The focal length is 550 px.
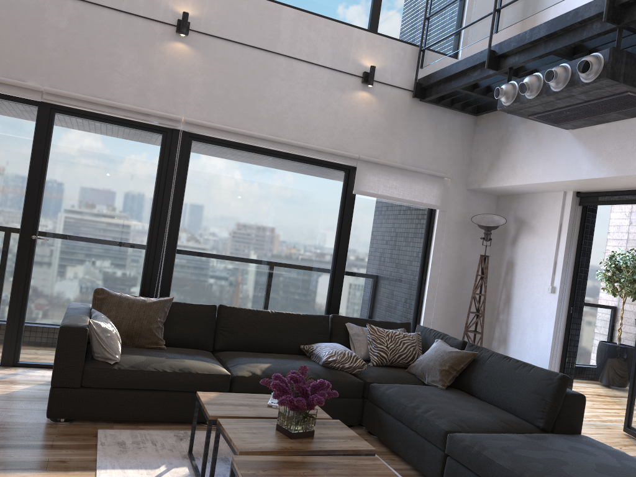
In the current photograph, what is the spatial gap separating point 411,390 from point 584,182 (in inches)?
86.6

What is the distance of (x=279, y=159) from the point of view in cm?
496

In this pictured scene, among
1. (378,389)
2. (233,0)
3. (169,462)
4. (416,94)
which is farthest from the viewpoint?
(416,94)

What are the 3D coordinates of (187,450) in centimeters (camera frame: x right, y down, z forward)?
(-73, 114, 308)

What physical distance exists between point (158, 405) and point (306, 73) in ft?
10.1

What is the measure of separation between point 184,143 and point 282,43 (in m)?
1.25

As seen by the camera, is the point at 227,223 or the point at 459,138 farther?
the point at 459,138

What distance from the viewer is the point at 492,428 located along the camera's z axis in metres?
3.17

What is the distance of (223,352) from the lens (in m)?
4.18

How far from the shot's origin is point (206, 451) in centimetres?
266

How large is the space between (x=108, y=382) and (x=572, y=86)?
11.2 feet

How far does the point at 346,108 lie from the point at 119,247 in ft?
7.71

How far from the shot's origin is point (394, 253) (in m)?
5.43

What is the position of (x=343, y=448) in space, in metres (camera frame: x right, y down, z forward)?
(0.11, 0.90, 2.47)

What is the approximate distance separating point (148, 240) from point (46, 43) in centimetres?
167

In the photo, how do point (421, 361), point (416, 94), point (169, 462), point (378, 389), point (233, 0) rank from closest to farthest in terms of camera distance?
point (169, 462), point (378, 389), point (421, 361), point (233, 0), point (416, 94)

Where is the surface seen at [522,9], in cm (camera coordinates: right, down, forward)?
(149, -173, 402)

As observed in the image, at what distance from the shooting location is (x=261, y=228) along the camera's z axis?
4928 mm

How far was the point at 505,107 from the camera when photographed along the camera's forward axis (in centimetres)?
410

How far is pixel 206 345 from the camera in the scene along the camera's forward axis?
4.17 metres

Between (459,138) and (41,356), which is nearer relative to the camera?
(41,356)

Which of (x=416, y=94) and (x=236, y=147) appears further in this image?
(x=416, y=94)

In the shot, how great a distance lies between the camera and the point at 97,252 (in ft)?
14.6
